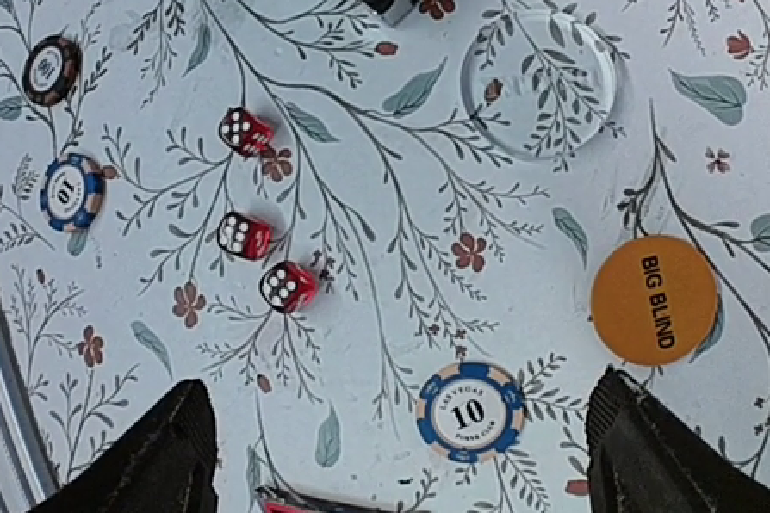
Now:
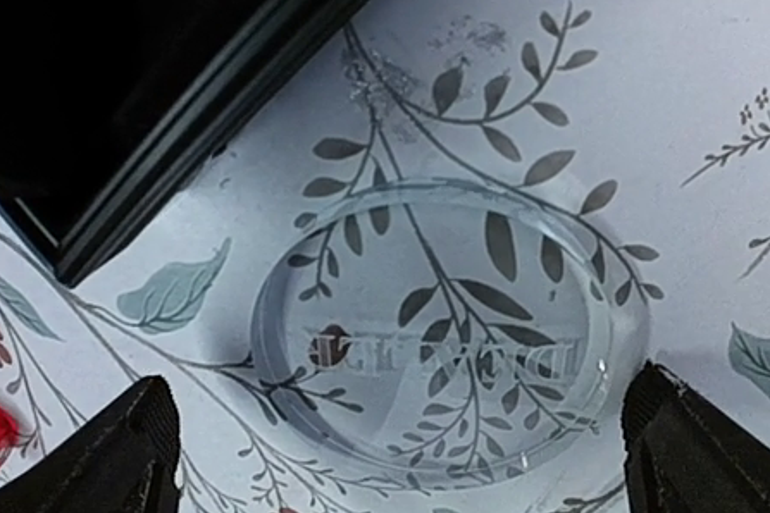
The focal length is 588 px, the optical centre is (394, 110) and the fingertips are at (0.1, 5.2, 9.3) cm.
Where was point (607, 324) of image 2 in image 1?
[608, 65]
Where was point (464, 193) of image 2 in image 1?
[539, 15]
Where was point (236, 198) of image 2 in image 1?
[450, 38]
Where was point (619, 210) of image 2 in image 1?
[600, 21]
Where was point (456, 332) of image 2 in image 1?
[546, 73]
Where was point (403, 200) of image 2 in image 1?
[517, 20]
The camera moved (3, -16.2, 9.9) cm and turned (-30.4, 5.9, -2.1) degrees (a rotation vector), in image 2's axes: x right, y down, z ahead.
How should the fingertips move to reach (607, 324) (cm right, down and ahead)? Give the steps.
Same point in image 1: (608, 65)
Lens distortion: noticeable, but triangulation still works here
Corrected for the turn = (608, 65) rotated by (30.4, -5.9, 2.1) degrees = (585, -280)
Parallax in y = -280 - 324 = -604 px
Pixels from centre = -280 - 110 = -390 px
Depth = (focal length * move down - pixels from centre * move ahead) / parallax = (588 * (-16.2) - (-390) * 9.9) / (-604) = (-9525.6 - (-3861)) / (-604) = -5664.6 / (-604) = 9.4 cm
Right of the camera: about 3.7 cm
Down from the camera: about 3.8 cm
Offset = (right, down, depth) - fingertips = (3.7, 3.8, 9.4) - (0.1, 5.2, 9.3) = (3.6, -1.4, 0.1) cm
Would closing now pinch that exact spot? maybe
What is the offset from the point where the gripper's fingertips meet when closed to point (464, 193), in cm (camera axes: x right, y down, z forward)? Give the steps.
Same point in image 1: (539, 15)
Lens distortion: small
Corrected for the turn = (539, 15) rotated by (30.4, -5.9, 2.1) degrees = (516, -362)
Parallax in y = -362 - 193 = -555 px
Pixels from centre = -362 - 110 = -472 px
Depth = (focal length * move down - pixels from centre * move ahead) / parallax = (588 * (-16.2) - (-472) * 9.9) / (-555) = (-9525.6 - (-4672.8)) / (-555) = -4852.8 / (-555) = 8.7 cm
Right of the camera = (x - centre x) * depth / focal length = (464 - 394) * 8.7 / 588 = 1.0 cm
Down from the camera = (y - centre y) * depth / focal length = (193 - 110) * 8.7 / 588 = 1.2 cm
Offset = (right, down, depth) - fingertips = (1.0, 1.2, 8.7) - (0.1, 5.2, 9.3) = (0.9, -4.0, -0.6) cm
Would closing now pinch that exact spot? no
